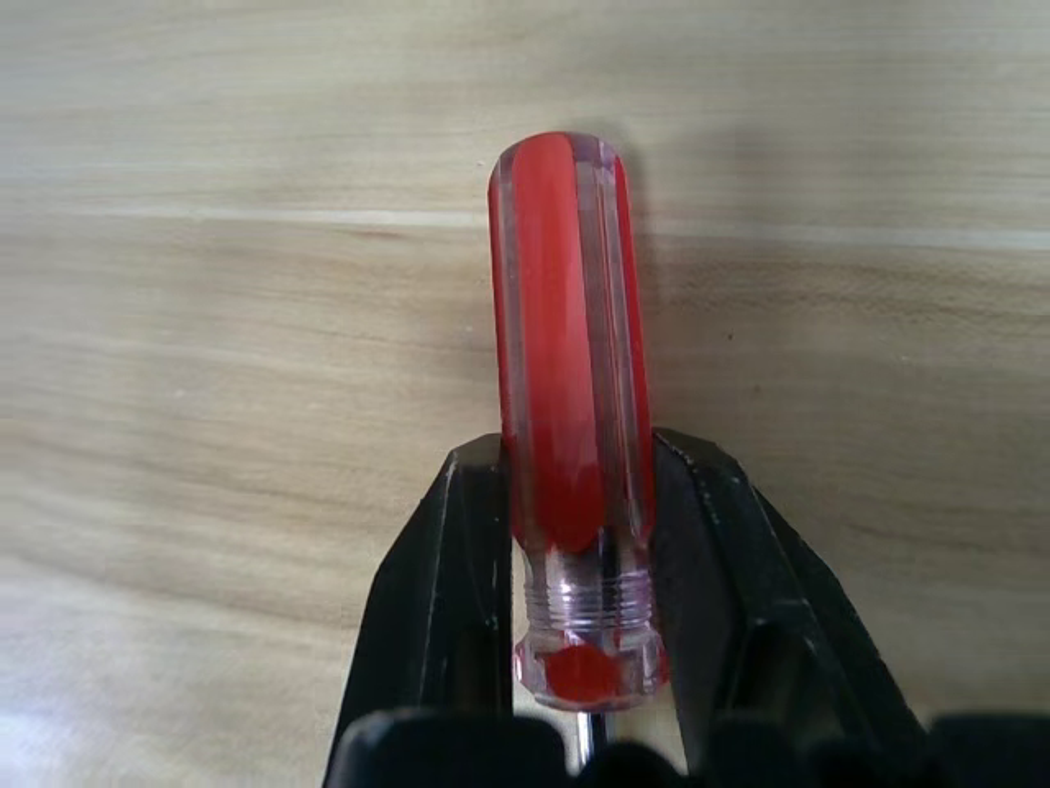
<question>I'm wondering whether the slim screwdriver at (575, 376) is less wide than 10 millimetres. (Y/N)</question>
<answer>N.</answer>
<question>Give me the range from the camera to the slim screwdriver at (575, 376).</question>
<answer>About 96 millimetres.</answer>
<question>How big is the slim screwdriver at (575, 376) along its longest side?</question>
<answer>About 89 millimetres.</answer>
